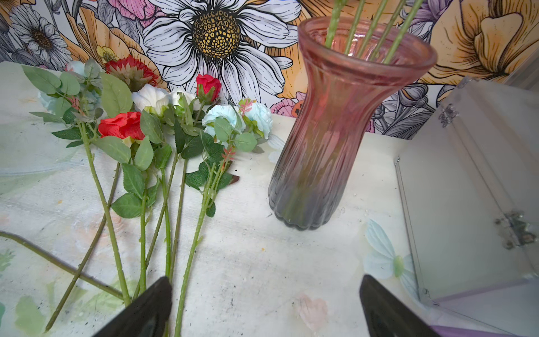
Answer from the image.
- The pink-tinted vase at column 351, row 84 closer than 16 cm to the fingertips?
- yes
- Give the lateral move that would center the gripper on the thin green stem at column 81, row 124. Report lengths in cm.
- 33.0 cm to the left
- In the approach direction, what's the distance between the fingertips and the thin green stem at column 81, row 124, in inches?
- 10.8 in
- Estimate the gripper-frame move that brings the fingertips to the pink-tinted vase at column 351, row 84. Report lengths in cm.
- 5.6 cm to the right / 8.3 cm up / 7.4 cm forward
